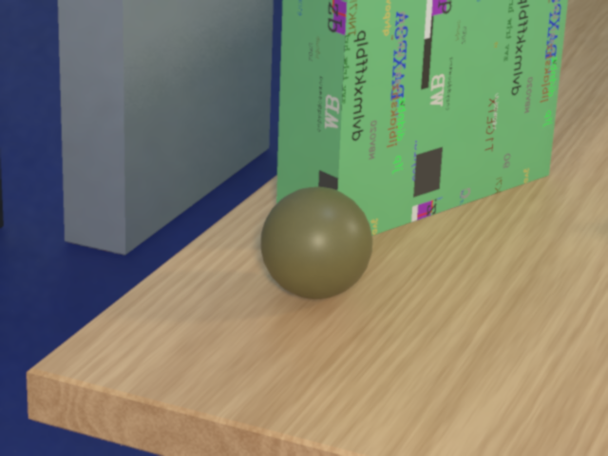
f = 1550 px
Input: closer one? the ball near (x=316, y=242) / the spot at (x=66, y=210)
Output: Pretty sure it's the ball near (x=316, y=242).
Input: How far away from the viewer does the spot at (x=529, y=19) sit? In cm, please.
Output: Roughly 95.3 centimetres from the viewpoint.
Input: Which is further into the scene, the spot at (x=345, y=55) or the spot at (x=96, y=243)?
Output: I think the spot at (x=96, y=243).
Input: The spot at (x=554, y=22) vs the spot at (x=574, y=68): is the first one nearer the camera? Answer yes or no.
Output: Yes
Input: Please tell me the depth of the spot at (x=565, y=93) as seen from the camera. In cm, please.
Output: 117.9 centimetres, roughly.
